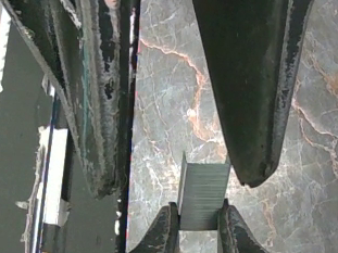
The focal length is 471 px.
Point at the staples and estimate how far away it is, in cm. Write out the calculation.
Pixel: (203, 194)
Endpoints: (179, 191), (223, 200)
Apparent size = sqrt((223 - 179)^2 + (200 - 191)^2) = 45 px
Physical size ≈ 1.3 cm
Distance from the camera = focal length * physical size / apparent size = 471 * 1.3 / 45 = 13.6 cm
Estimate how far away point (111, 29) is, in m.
0.091
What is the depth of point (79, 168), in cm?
32.7
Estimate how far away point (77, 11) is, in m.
0.098
